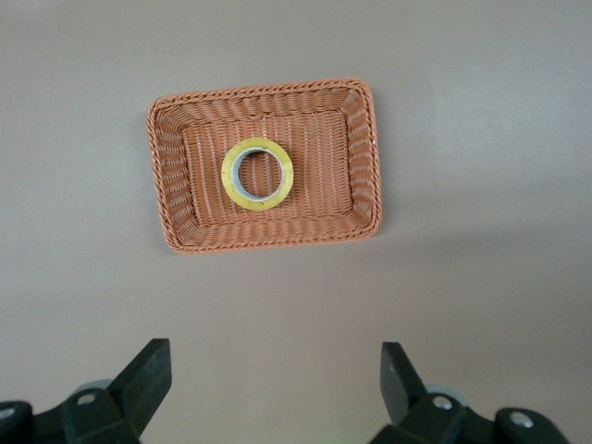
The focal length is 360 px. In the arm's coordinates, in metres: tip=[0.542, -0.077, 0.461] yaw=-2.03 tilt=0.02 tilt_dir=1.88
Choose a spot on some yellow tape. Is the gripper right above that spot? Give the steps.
Yellow tape: at (252, 145)
Going straight down, the gripper lands at: (297, 238)
Offset right in the image ≈ -0.065 m
Offset up in the image ≈ 0.145 m
Image right, in the arm's axes = (cos(yaw), sin(yaw)) = (cos(-2.03), sin(-2.03)) = (-0.443, -0.896)
Image up, in the arm's axes = (-sin(yaw), cos(yaw)) = (0.896, -0.443)
Move = offset right × image right + offset up × image up = -0.065 × (-0.443, -0.896) + 0.145 × (0.896, -0.443) = (0.159, -0.006) m
Goal = tip + move = (0.542, -0.077) + (0.159, -0.006) = (0.701, -0.083) m
Length of the move = √(0.159² + (-0.006)²) = 0.159 m
Lined up (within 0.02 m)? 0.159 ≥ 0.02, so no
